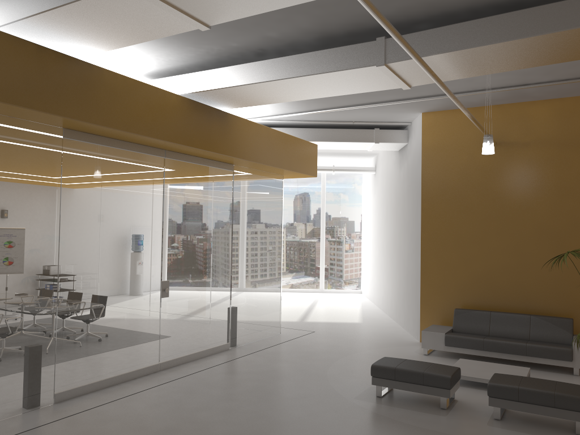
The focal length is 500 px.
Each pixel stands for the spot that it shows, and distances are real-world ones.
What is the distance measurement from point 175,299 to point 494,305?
222 inches

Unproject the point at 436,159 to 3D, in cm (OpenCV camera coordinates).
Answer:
(285, -113, 974)

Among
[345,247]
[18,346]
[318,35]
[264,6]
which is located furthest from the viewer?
[345,247]

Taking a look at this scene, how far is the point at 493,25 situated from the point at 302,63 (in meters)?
2.23

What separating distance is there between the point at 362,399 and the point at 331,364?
168cm

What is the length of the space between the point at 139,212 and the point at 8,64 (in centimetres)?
265

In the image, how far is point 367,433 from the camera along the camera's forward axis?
5.21 m

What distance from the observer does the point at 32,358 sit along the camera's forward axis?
18.7 feet

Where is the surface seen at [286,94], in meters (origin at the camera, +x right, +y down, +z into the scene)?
(-0.04, -1.74, 7.10)

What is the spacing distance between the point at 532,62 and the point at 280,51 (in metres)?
3.10

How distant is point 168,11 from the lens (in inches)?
182

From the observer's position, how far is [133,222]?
700cm

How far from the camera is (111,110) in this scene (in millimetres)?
6058

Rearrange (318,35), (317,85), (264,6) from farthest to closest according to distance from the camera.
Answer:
(317,85) → (318,35) → (264,6)

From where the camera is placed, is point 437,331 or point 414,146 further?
point 414,146

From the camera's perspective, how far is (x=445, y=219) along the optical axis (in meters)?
9.61

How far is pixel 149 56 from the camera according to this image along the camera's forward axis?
7.01 meters

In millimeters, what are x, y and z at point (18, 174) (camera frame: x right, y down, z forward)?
(-3004, -480, 5567)

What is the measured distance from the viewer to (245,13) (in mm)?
4701

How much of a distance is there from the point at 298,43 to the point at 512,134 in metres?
4.77

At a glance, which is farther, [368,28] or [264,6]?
[368,28]

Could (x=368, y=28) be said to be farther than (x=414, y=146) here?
No

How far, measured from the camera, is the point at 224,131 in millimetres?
7965
